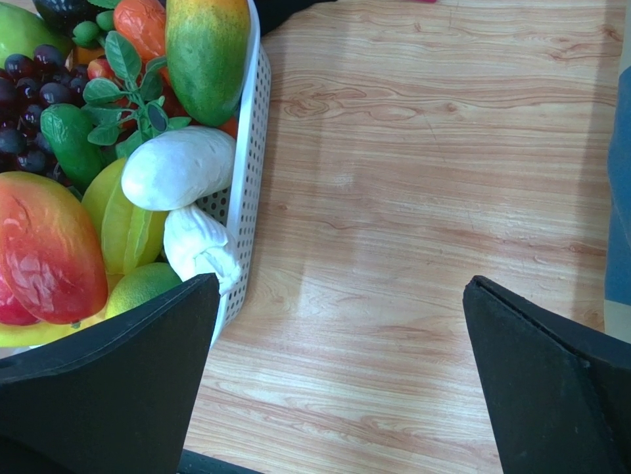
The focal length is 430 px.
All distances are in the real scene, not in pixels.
dist point (578, 350) to point (27, 72): 40 centimetres
d_depth(point (27, 72), point (147, 375)): 23 centimetres
which nearer point (413, 145) or point (229, 55): point (229, 55)
range to point (551, 285): 34 centimetres
point (578, 350) camera range: 8 centimetres
point (147, 375) to point (413, 145) straight line: 33 centimetres
depth reading for point (79, 445): 8 centimetres
